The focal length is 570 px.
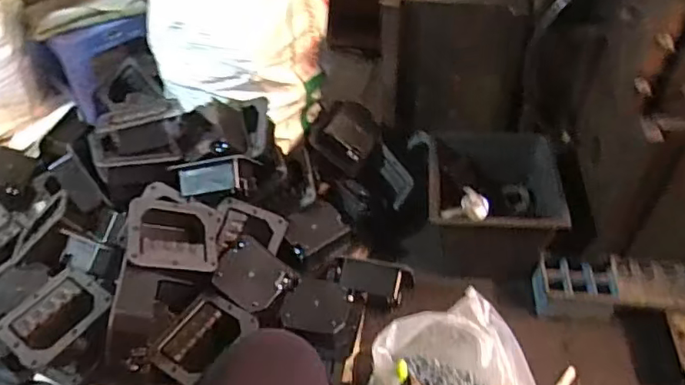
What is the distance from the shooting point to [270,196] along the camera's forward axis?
1.126m

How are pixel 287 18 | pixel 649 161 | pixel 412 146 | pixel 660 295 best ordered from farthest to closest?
1. pixel 412 146
2. pixel 287 18
3. pixel 660 295
4. pixel 649 161

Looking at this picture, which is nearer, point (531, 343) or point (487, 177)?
point (531, 343)

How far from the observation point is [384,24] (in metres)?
1.094

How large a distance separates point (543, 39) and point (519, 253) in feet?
1.360

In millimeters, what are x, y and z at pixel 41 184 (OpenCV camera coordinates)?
(-666, -19, 1293)

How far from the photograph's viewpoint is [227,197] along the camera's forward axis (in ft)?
3.587

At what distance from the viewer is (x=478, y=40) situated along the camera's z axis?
107.9 centimetres

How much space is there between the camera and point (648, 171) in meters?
0.862

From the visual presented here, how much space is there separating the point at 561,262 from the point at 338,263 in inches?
16.83

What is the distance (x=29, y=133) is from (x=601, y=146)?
1378mm

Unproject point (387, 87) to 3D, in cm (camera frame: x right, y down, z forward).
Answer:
(9.5, -22.2, 118.9)

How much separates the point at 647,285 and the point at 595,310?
10.3 centimetres

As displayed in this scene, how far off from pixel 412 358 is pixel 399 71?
0.651 meters

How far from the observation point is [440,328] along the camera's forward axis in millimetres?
627

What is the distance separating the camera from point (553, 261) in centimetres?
108.8

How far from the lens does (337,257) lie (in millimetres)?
1104

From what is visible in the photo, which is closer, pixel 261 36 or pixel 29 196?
pixel 261 36

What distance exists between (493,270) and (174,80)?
76.8 centimetres

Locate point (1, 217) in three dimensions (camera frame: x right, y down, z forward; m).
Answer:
(-0.712, 0.050, 1.226)

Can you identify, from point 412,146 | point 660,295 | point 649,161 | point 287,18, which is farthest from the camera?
point 412,146

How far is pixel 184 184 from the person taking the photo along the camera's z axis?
107.2cm

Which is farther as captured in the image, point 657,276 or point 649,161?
point 657,276
